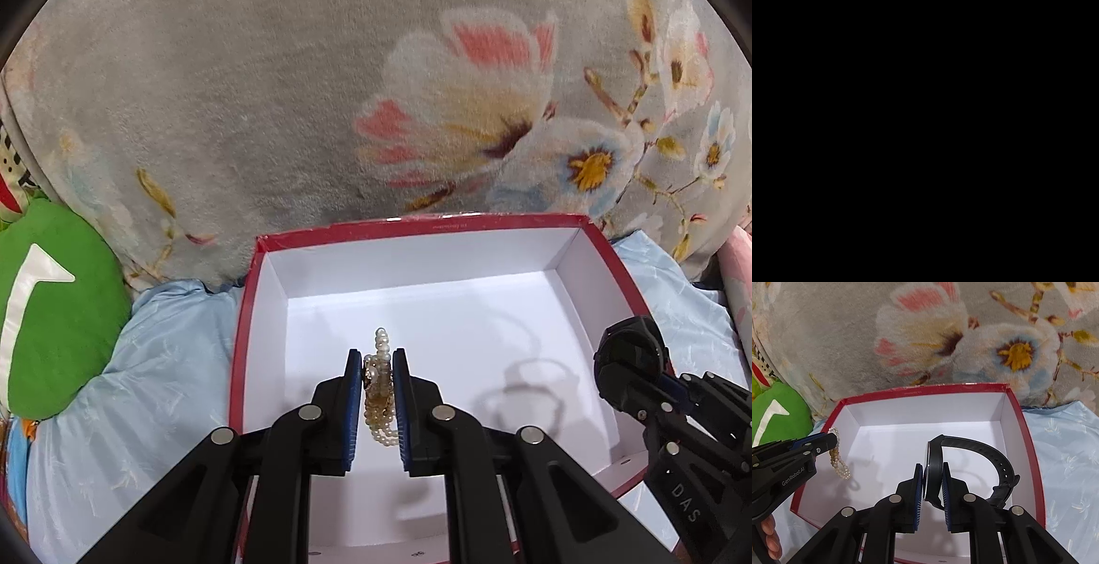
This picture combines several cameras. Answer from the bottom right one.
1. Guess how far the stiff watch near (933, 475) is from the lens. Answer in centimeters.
Looks like 10.2 centimeters.
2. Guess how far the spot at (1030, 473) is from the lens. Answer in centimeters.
Looks like 14.3 centimeters.
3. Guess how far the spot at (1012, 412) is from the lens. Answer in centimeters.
Looks like 21.0 centimeters.
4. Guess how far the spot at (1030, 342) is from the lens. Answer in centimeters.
Looks like 19.3 centimeters.
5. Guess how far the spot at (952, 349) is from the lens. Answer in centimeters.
Looks like 24.9 centimeters.
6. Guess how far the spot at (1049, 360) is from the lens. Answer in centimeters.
Looks like 20.6 centimeters.
